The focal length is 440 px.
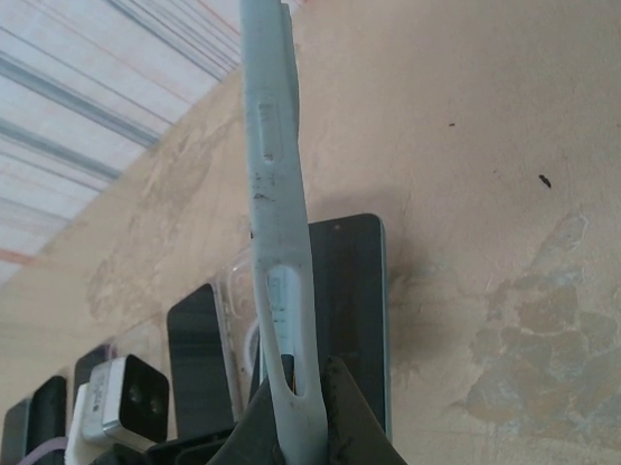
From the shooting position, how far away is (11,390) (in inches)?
23.84

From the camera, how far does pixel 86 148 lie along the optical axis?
532 millimetres

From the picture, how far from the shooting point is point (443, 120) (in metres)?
0.288

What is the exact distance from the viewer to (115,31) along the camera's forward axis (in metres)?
0.416

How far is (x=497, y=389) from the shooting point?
22.3 cm

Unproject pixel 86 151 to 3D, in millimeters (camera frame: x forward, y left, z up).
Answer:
(537, 276, 100)

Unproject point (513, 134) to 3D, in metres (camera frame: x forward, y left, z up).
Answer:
(0.256, -0.118, 0.057)

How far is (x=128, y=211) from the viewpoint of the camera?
534mm

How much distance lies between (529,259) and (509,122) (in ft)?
0.277

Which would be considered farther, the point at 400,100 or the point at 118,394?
the point at 400,100

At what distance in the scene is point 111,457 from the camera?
0.182 meters

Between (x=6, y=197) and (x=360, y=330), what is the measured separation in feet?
1.834

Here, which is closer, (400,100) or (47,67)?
(400,100)

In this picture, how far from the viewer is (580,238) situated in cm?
21.9

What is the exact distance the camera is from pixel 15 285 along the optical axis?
28.28 inches

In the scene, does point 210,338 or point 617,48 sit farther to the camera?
point 210,338

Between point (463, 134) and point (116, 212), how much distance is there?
1.450ft

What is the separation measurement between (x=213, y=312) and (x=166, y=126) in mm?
268

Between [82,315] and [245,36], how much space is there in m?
0.526

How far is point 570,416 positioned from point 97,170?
56.5cm

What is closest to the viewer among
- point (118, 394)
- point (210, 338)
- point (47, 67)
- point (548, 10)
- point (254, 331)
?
point (118, 394)

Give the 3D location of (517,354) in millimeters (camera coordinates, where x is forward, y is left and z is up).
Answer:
(222, -104, -62)

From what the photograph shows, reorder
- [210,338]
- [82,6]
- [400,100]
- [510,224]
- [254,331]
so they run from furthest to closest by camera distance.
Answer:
[82,6] → [210,338] → [254,331] → [400,100] → [510,224]
